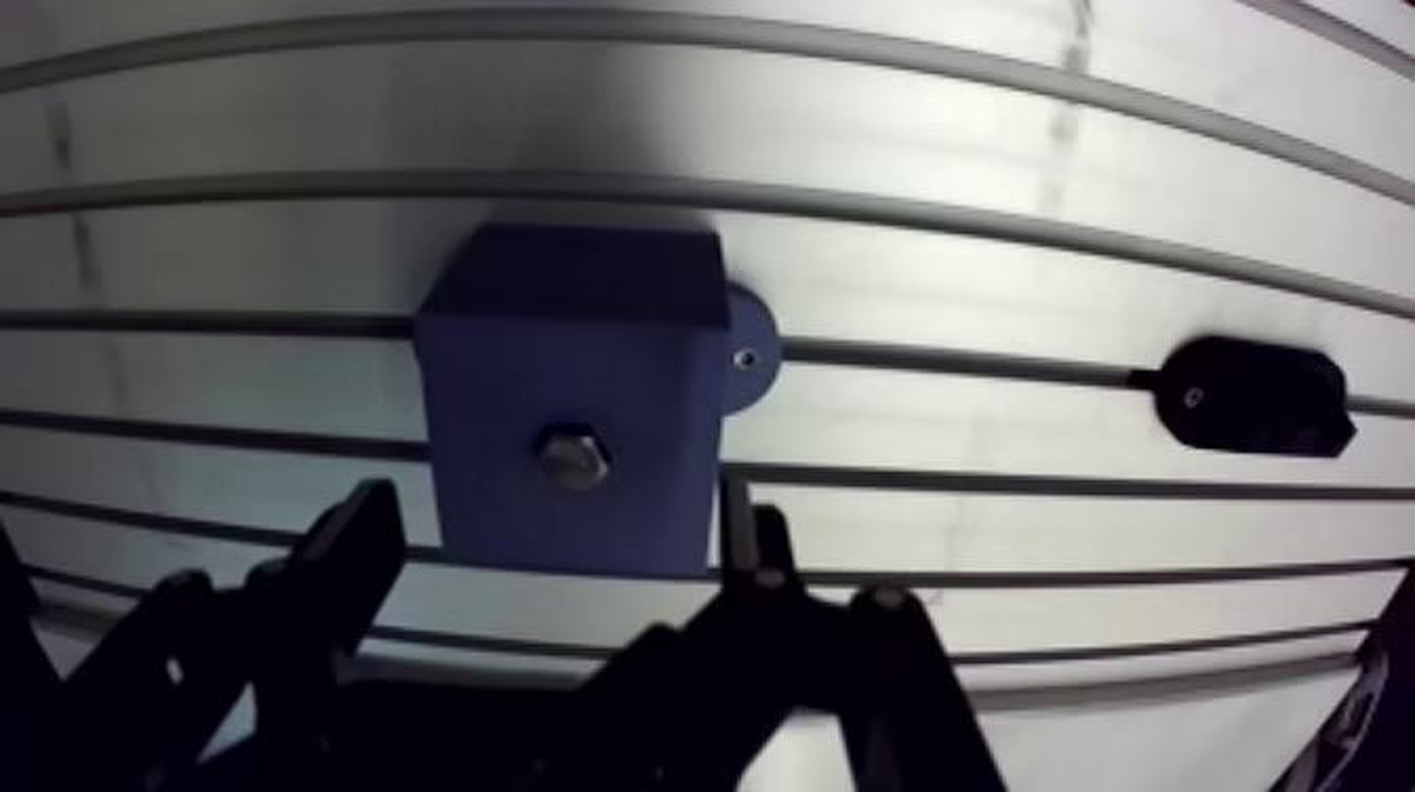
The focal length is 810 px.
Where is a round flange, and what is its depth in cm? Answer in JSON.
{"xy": [754, 342], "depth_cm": 25.2}
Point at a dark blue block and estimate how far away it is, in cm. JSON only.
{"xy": [571, 321], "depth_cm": 18.4}
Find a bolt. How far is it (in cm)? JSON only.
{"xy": [571, 456], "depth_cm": 19.7}
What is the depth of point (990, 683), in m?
0.359
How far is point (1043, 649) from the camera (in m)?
0.349
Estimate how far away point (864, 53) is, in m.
0.219
